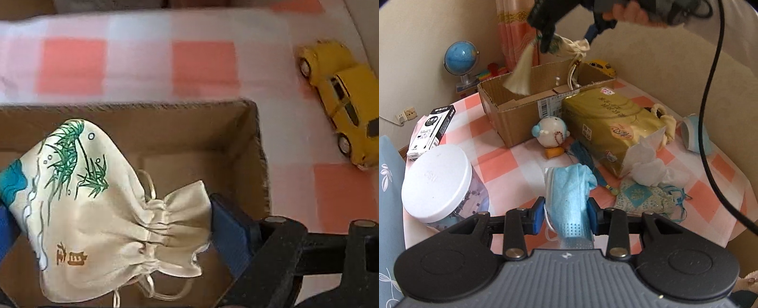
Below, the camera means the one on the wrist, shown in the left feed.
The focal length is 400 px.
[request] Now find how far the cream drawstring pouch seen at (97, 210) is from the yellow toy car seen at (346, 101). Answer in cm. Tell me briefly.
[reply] Roughly 24.6 centimetres in a straight line.
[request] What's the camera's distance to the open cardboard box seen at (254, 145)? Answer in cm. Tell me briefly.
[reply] Maybe 24.6 centimetres.
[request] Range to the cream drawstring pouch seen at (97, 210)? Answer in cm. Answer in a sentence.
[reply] Its depth is about 12.0 centimetres.
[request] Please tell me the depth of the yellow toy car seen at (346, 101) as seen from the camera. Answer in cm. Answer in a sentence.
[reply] It's about 30.4 centimetres away.
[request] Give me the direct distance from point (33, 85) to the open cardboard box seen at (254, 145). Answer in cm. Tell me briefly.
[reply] About 18.8 centimetres.
